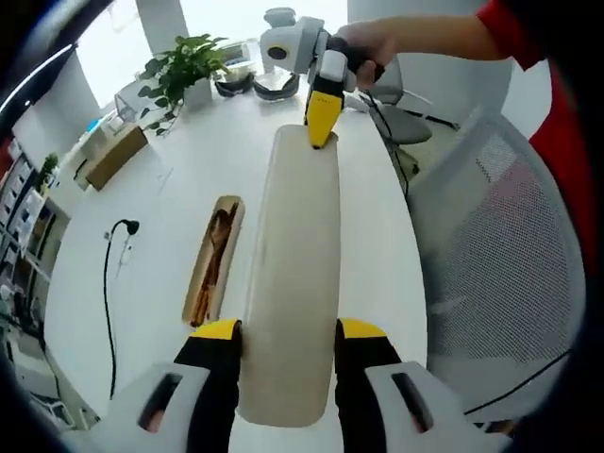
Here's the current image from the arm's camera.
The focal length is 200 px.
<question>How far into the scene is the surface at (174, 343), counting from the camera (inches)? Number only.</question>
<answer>9.4</answer>
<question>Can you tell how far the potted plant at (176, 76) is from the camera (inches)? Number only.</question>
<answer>19.3</answer>
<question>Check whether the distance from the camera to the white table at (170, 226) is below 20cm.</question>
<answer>no</answer>
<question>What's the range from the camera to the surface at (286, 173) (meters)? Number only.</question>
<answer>0.131</answer>
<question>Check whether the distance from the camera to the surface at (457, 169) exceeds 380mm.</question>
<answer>no</answer>
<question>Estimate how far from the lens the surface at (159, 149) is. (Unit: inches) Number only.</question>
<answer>20.8</answer>
